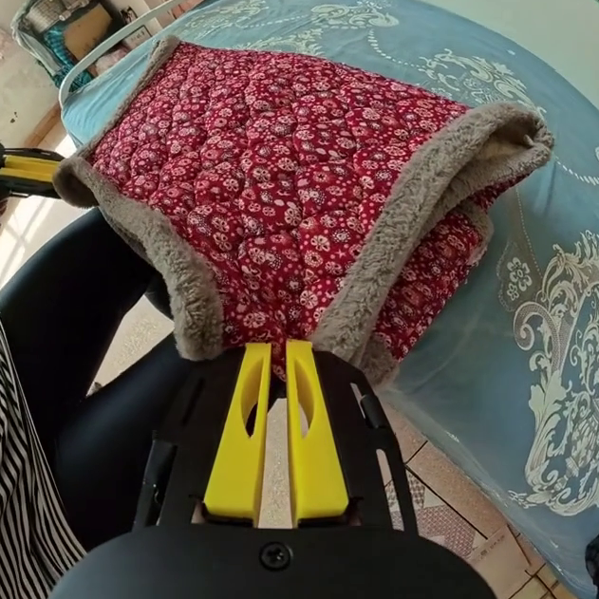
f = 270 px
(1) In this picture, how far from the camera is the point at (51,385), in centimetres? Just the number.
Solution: 20.6
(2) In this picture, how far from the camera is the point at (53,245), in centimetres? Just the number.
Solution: 25.9
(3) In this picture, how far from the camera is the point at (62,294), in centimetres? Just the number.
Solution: 24.6
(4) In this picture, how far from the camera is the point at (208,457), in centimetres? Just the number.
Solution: 6.1
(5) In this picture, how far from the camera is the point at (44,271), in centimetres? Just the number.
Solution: 23.9
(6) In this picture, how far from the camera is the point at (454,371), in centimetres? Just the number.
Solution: 22.0
